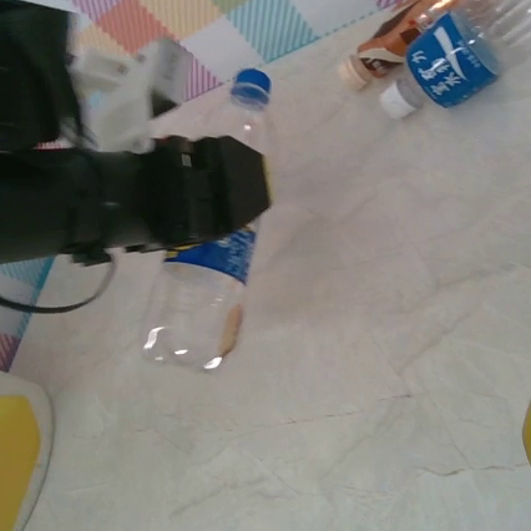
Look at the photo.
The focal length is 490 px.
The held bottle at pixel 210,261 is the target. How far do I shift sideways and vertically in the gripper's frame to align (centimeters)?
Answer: left 4.1, then down 7.9
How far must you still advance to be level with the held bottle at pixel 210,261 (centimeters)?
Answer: 20.1
